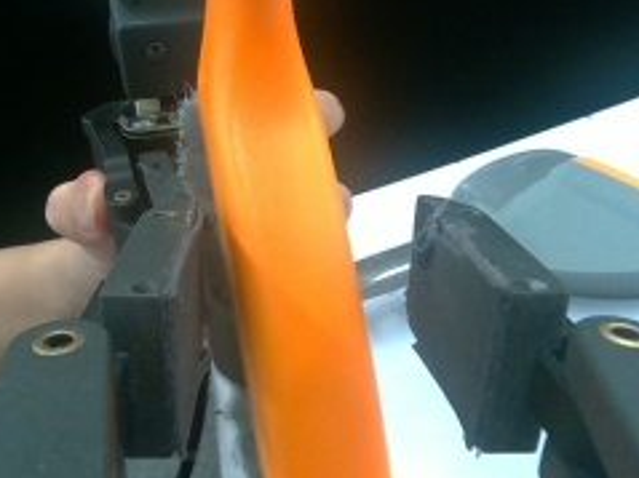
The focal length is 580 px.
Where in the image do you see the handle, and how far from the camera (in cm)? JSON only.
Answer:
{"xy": [276, 198], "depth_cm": 8.8}

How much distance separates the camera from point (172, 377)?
75 millimetres

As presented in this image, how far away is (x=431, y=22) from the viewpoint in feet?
3.692

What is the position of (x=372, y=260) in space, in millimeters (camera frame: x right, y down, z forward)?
(32, 14, 370)

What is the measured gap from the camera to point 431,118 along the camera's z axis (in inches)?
47.83

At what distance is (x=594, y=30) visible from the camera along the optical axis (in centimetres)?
120.6

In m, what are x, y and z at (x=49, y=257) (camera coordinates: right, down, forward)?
(-0.145, 0.010, 0.300)

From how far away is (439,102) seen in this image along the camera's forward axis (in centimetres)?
120.3

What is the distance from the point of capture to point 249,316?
90mm

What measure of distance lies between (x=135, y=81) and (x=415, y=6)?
39.80 inches

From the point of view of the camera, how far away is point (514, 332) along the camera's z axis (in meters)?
0.071

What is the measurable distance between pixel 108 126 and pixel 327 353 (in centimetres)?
14.9

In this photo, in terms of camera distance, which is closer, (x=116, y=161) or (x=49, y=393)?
(x=49, y=393)

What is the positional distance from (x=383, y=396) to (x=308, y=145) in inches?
9.84

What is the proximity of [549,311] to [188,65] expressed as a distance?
0.164 m

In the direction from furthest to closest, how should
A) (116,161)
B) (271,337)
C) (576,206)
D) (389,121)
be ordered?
1. (389,121)
2. (576,206)
3. (116,161)
4. (271,337)

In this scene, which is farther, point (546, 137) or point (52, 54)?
point (52, 54)

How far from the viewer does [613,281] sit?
32.3 cm
